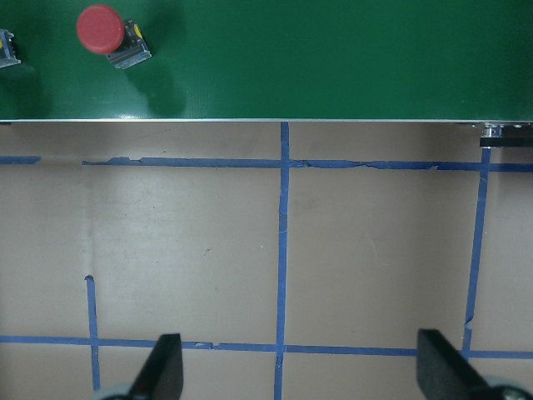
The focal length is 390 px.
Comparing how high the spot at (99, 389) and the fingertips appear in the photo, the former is lower.
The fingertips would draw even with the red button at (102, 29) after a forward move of 18.9 cm.
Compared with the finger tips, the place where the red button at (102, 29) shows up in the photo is higher.
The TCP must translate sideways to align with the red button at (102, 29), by 15.4 cm left.
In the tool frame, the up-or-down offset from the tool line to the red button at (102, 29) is 18.3 cm up.
